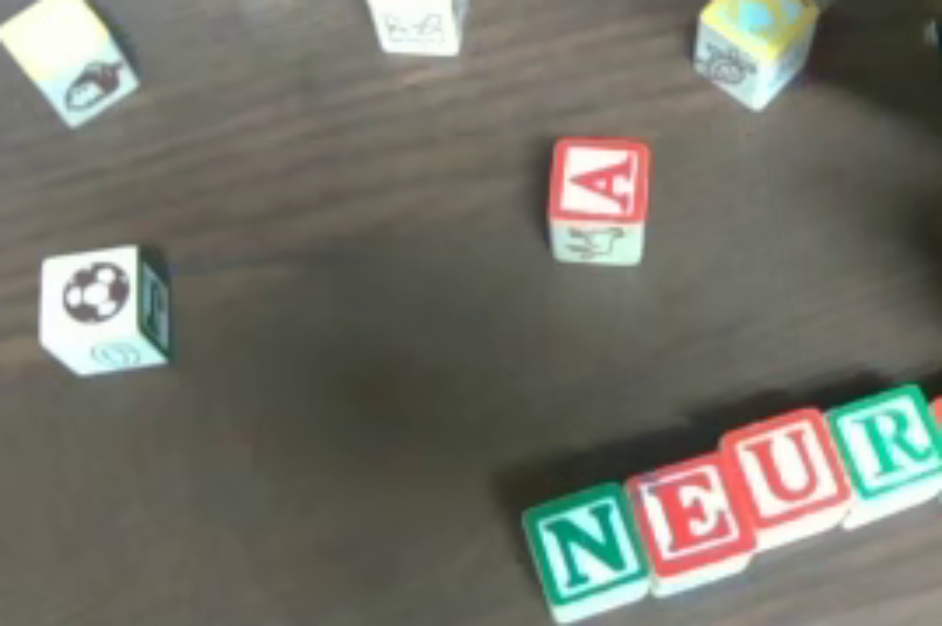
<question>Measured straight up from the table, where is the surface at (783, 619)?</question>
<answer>approximately 0.0 cm</answer>
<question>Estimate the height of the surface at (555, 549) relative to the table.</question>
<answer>approximately 2.9 cm</answer>
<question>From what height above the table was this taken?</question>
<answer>approximately 34.4 cm</answer>
